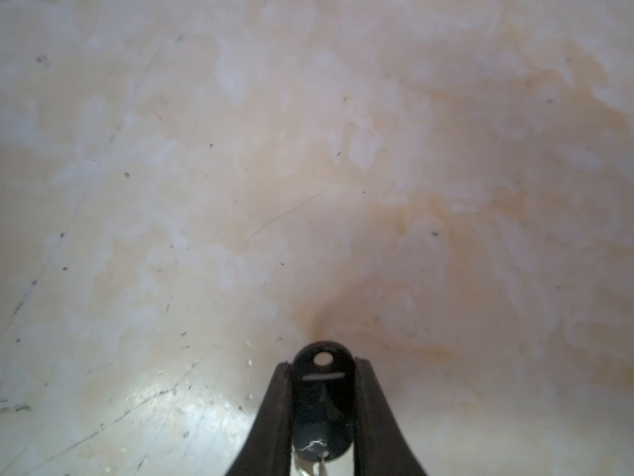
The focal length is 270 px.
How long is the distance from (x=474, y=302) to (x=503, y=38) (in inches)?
4.56

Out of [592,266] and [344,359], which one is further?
[592,266]

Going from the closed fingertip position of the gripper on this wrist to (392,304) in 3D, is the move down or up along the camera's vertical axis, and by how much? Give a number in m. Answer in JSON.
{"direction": "up", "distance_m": 0.021}

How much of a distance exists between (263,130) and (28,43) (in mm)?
104

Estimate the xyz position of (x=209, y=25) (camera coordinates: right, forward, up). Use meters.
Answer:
(-0.047, 0.116, 0.088)

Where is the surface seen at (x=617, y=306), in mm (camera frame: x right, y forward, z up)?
(139, 121, -30)

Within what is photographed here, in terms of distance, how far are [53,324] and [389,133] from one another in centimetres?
16.0

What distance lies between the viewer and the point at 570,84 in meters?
0.122

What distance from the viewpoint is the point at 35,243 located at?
112mm

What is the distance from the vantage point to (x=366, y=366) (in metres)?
0.089

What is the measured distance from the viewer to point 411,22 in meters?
0.120

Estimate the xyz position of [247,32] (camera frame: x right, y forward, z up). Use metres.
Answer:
(-0.031, 0.117, 0.085)

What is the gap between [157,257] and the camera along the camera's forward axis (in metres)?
0.114

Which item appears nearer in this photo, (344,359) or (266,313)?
(344,359)

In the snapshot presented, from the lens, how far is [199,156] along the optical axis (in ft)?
0.377

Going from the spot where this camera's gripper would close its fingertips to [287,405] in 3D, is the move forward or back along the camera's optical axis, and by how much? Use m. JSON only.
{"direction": "back", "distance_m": 0.020}

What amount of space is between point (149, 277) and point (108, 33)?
0.327ft

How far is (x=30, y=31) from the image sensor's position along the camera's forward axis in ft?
0.372

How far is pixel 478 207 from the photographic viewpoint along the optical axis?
119 mm

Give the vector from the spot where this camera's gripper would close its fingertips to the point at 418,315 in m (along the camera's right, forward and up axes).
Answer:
(0.044, 0.022, 0.017)

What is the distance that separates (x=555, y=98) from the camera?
12.2cm

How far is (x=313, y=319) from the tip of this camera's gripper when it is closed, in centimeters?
2.6

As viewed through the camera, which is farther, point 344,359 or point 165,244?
point 165,244

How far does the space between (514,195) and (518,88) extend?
4.7cm

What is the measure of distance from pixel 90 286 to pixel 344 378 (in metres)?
0.108
